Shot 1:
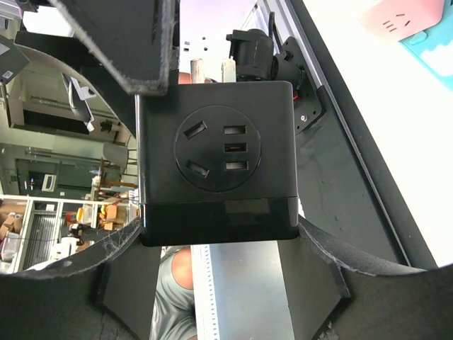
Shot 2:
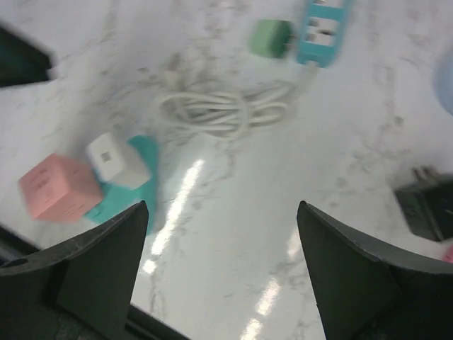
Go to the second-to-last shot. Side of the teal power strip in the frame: right.
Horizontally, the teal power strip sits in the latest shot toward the right.
